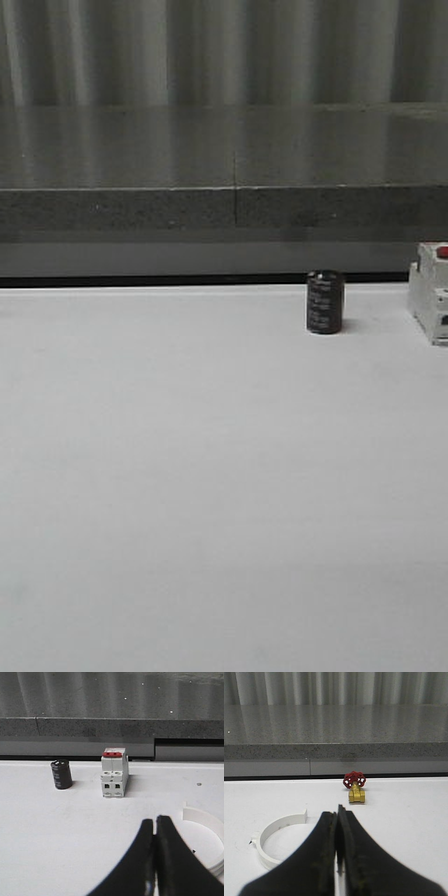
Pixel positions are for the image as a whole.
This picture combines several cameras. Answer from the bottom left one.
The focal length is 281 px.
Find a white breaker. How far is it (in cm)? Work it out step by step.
Location: (114, 776)
Edges: (114, 748), (114, 797)
Span in pixels = 797 − 748 = 49 px
Actual span ≈ 8.4 cm
Distance = focal length × actual span / span in pixels = 281 × 8.4 / 49 = 48.2 cm
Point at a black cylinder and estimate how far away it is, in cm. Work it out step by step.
Location: (60, 774)
Edges: (59, 760), (64, 789)
Span in pixels = √((64 − 59)² + (789 − 760)²) = 29 px
Actual span ≈ 5.3 cm
Distance = focal length × actual span / span in pixels = 281 × 5.3 / 29 = 51.4 cm
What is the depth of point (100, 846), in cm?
37.2
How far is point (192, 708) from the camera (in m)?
0.608
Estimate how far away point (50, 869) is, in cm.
33.9
